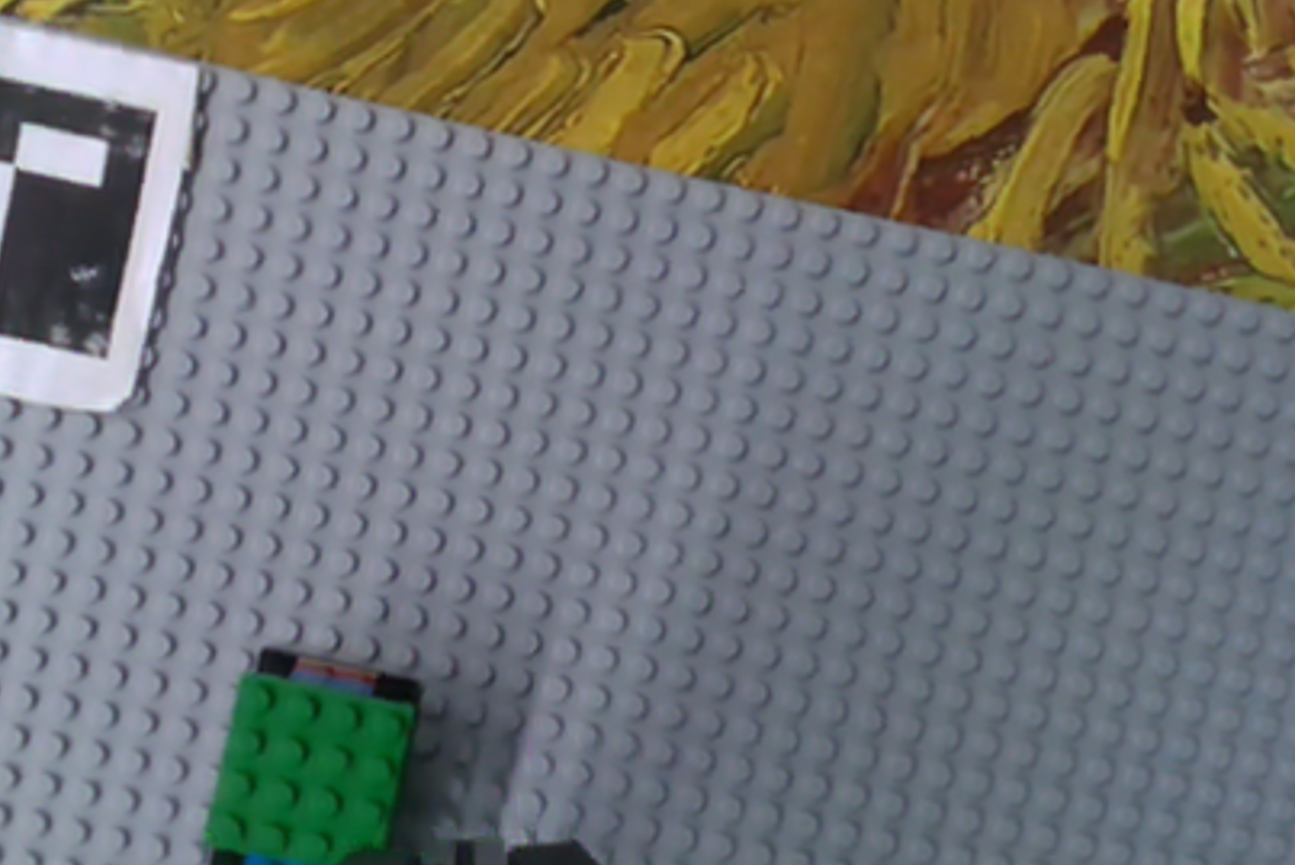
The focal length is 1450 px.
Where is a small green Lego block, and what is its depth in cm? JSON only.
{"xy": [322, 741], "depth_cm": 26.4}
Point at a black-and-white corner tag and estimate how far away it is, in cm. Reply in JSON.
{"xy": [8, 152], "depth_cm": 28.4}
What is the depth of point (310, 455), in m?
0.290
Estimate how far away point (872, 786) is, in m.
0.294
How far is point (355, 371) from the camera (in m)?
0.290
